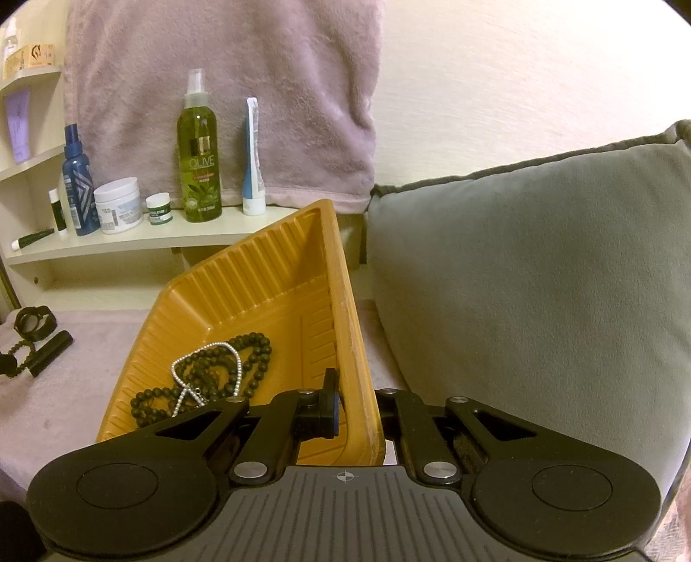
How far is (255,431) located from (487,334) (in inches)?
7.01

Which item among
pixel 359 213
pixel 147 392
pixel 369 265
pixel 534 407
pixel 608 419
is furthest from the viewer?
pixel 359 213

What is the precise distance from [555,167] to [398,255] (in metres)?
0.162

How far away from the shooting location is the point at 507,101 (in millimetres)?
365

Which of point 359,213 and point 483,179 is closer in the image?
point 483,179

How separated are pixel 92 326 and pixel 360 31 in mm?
481

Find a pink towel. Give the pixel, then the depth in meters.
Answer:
(238, 87), 0.297 meters

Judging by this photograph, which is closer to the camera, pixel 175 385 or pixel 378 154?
pixel 175 385

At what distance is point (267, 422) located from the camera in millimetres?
78

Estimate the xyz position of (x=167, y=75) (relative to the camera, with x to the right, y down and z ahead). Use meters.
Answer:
(-0.209, -0.264, 0.271)

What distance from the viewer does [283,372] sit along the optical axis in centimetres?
23.3

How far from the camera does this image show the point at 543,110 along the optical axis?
0.369m

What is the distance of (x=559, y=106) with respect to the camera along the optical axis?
1.189 ft

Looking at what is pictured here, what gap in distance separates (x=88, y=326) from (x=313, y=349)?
0.321m

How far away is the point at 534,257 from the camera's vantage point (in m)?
0.181

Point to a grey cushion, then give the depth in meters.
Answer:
[540, 281], 0.176 meters

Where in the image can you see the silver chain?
(190, 368)

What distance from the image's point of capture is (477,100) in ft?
1.201

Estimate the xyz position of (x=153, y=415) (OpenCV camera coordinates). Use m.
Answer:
(-0.134, 0.081, 0.188)

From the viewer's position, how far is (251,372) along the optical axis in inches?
9.86
